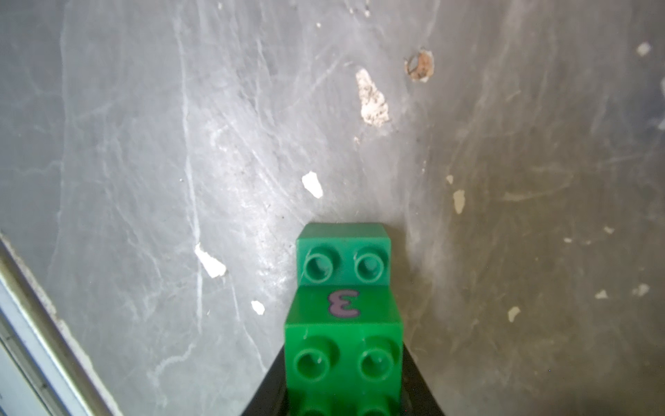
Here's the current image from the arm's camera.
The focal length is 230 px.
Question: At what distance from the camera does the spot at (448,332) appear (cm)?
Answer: 10.6 cm.

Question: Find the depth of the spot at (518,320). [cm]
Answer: 10.5 cm.

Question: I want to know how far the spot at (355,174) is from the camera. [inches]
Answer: 3.7 in.

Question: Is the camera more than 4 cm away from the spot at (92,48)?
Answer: Yes.

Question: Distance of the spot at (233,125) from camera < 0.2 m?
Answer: Yes.

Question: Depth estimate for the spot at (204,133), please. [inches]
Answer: 3.6 in.

